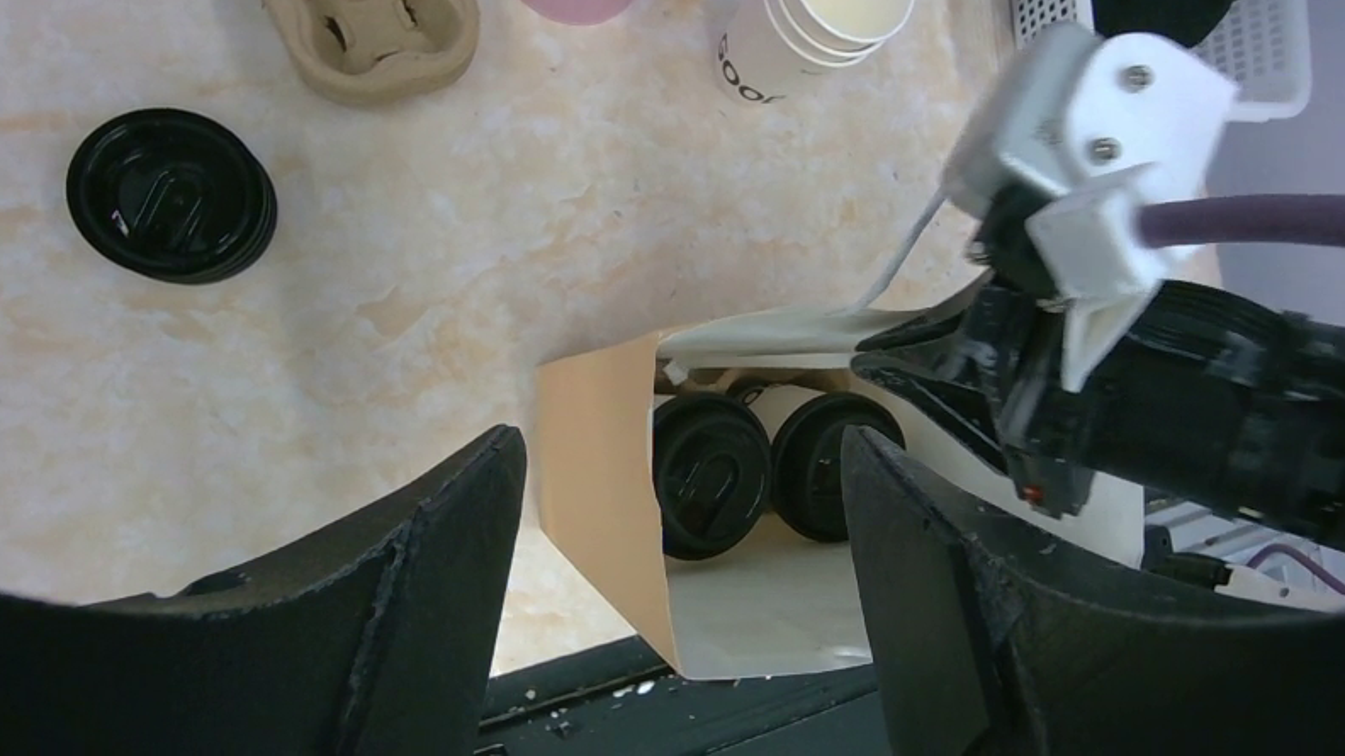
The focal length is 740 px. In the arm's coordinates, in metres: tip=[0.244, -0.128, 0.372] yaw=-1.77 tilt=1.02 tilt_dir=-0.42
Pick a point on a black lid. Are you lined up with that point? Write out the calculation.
Black lid: pixel (172, 191)
Spot straight below the gripper: (494, 434)
Error right in the picture ≈ -0.183 m
Error up in the picture ≈ 0.131 m
Picture right, in the arm's axes = (cos(yaw), sin(yaw)) = (cos(-1.77), sin(-1.77)) = (-0.198, -0.980)
Picture up, in the arm's axes = (-sin(yaw), cos(yaw)) = (0.980, -0.198)
Move = error right * picture right + error up * picture up = -0.183 * (-0.198, -0.980) + 0.131 * (0.980, -0.198) = (0.165, 0.153) m
New position = tip + move = (0.244, -0.128) + (0.165, 0.153) = (0.409, 0.025) m
Length of the move = sqrt(0.165^2 + 0.153^2) = 0.225 m
Lined up (within 0.02 m)? 0.225 >= 0.02, so no
